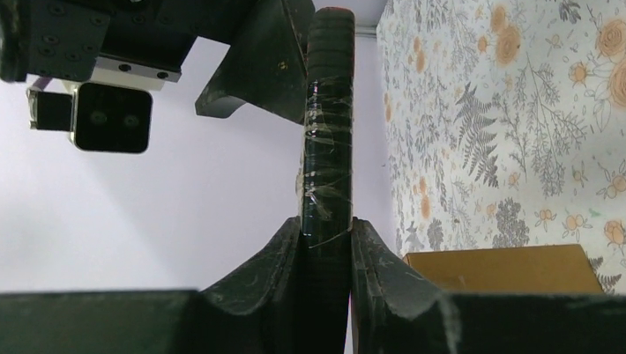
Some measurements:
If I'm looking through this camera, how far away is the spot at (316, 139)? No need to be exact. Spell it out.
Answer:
Thirteen centimetres.
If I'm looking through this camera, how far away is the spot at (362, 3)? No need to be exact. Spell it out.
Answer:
Ninety-one centimetres.
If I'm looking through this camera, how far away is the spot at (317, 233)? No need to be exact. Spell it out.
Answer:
Twelve centimetres.
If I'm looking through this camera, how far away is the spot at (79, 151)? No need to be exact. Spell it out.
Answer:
Eighty-two centimetres.
